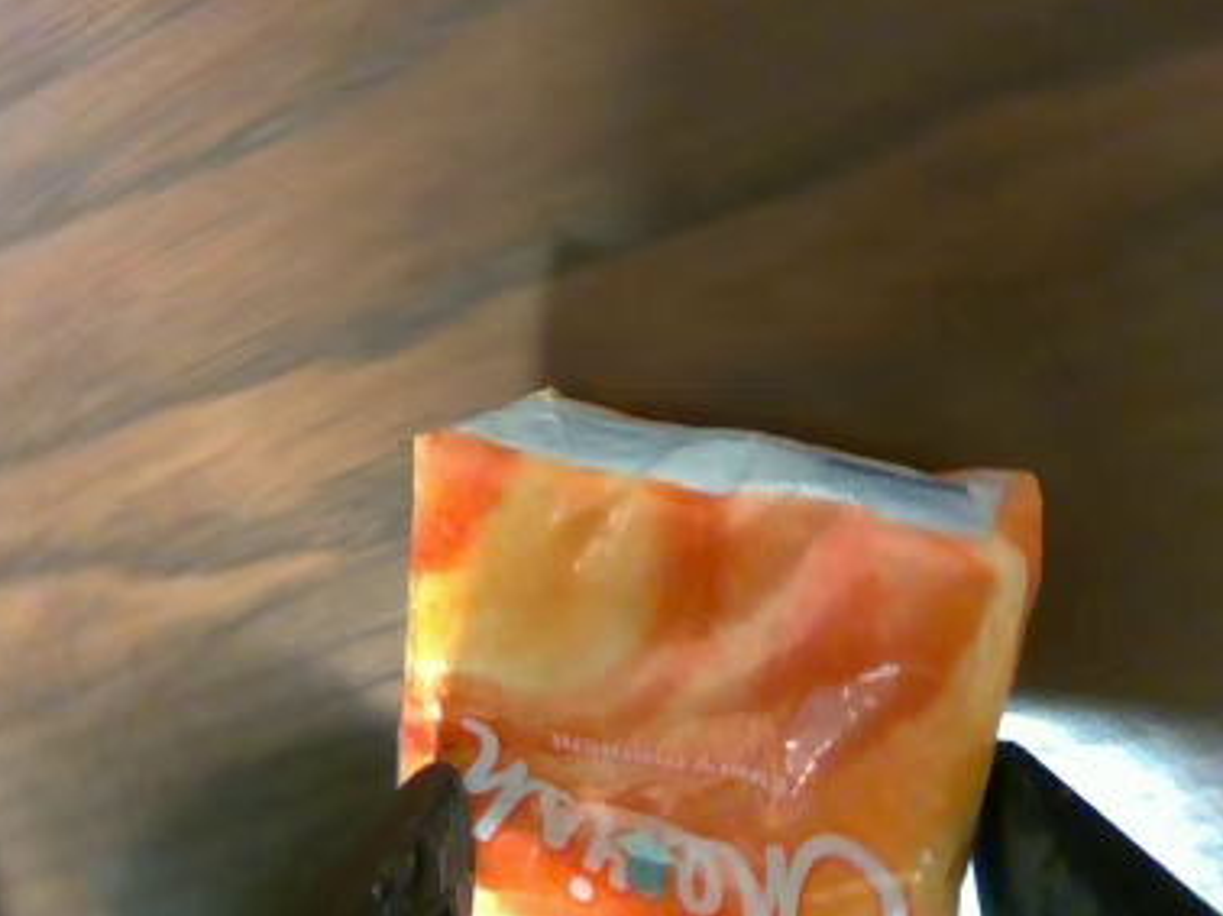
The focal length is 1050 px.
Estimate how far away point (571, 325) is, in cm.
11.2
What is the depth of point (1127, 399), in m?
0.10
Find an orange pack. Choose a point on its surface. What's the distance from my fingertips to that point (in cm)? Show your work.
Where the fingertips would meet: pixel (696, 846), depth ≈ 9.5 cm
Orange pack: pixel (719, 623), depth ≈ 8.9 cm
Forward = object depth - fingertip depth = 8.9 - 9.5 = -0.6 cm
Right of the fingertips ≈ 0.2 cm
Down from the fingertips ≈ -2.1 cm
Distance = √(forward² + right² + down²) = √((-0.6)² + 0.2² + (-2.1)²) = 2.2 cm
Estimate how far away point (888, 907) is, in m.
0.09
